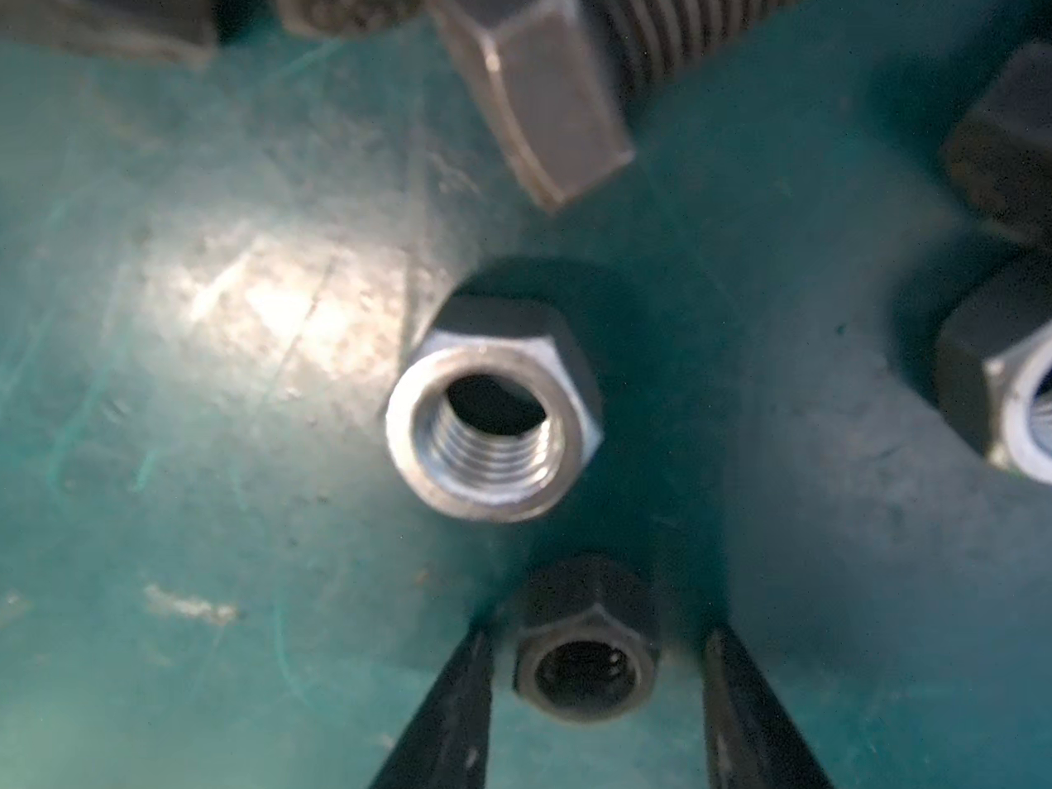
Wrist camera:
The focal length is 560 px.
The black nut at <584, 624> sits 7.4 centimeters from the camera.
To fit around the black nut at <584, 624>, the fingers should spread 1.9 centimeters.
